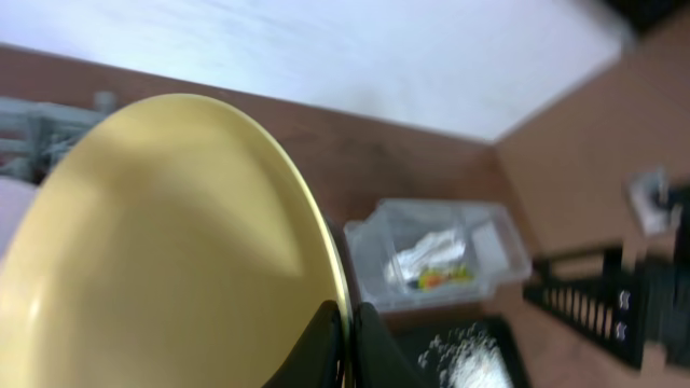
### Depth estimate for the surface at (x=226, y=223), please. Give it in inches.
5.5

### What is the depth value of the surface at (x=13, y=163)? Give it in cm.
35.1

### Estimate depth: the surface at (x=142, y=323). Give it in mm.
142

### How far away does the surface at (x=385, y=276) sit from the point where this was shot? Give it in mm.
537

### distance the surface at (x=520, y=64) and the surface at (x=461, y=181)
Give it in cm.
27.5

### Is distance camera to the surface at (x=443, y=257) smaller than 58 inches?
Yes

